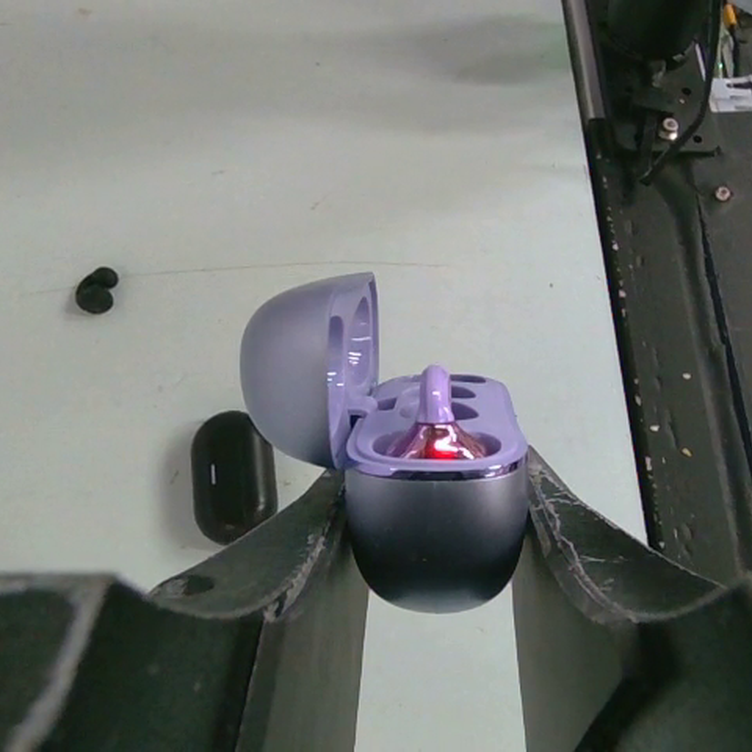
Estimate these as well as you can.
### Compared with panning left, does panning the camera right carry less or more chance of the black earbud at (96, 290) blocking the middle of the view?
less

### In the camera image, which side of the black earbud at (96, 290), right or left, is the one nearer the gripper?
right

